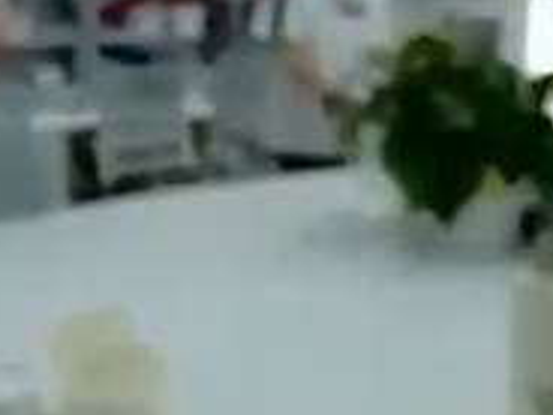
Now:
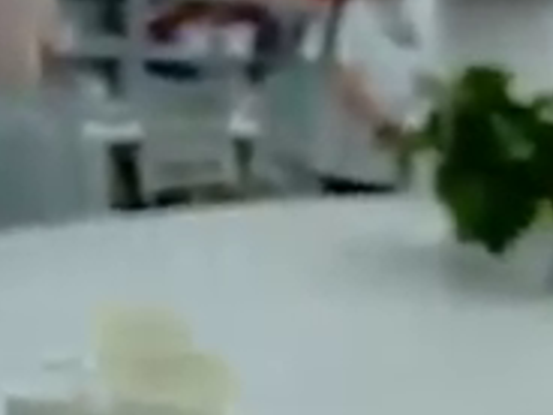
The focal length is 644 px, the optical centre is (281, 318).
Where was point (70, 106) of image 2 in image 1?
[26, 100]
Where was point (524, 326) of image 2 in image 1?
[475, 293]
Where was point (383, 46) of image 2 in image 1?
[330, 19]
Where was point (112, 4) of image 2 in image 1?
out of view
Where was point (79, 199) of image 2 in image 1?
[38, 192]
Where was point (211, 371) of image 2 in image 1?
[152, 362]
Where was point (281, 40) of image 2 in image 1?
[230, 19]
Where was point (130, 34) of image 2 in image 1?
[83, 21]
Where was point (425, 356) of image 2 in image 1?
[374, 330]
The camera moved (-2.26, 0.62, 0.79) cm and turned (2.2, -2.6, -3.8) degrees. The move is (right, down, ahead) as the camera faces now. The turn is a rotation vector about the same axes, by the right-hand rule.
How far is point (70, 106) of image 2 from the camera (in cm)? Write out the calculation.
In image 1: (26, 100)
Lens distortion: too large to triangulate
Depth by eye ≈ 110.5 cm
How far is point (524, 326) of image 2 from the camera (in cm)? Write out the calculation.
In image 1: (475, 293)
Lens distortion: too large to triangulate
Depth by eye ≈ 74.9 cm
